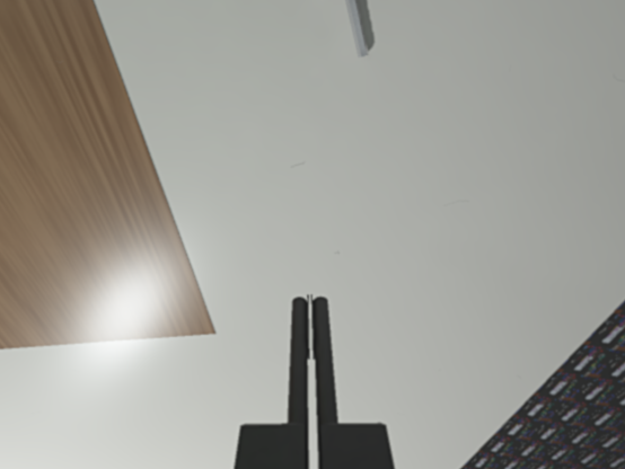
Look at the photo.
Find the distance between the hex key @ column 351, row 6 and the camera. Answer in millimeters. Along the camera's viewing axis, the hex key @ column 351, row 6 is 183 mm out.
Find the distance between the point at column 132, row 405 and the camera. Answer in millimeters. Along the camera's viewing axis, the point at column 132, row 405 is 395 mm out.
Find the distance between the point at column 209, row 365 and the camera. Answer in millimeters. Along the camera's viewing axis, the point at column 209, row 365 is 356 mm out.
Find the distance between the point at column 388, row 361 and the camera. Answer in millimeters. Along the camera's viewing axis, the point at column 388, row 361 is 355 mm out.
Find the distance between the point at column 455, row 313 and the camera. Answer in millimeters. Along the camera's viewing axis, the point at column 455, row 313 is 319 mm out.
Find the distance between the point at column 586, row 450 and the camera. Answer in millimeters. Along the camera's viewing axis, the point at column 586, row 450 is 2021 mm out.
